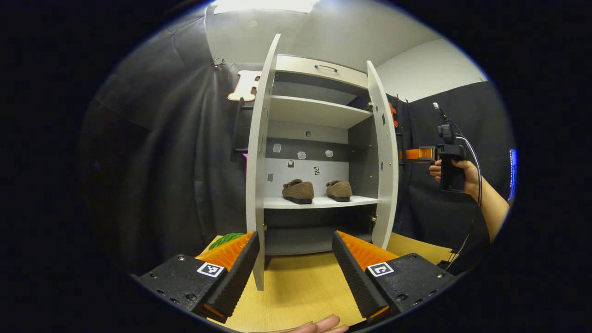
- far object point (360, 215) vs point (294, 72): point (360, 215)
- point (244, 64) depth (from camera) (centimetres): 75.8
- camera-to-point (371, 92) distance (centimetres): 52.9
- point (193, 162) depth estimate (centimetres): 64.2
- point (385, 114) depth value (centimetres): 40.3
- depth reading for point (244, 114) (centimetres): 76.9
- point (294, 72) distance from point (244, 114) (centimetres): 40.7
